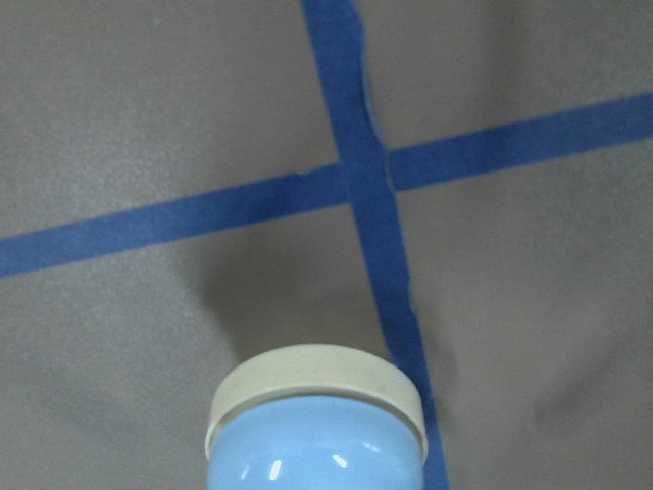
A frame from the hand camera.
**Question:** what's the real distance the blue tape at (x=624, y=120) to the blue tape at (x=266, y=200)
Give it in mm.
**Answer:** ~84 mm.

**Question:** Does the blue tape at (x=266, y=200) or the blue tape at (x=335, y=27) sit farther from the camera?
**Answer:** The blue tape at (x=266, y=200).

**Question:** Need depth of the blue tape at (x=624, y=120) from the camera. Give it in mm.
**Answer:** ~106 mm.

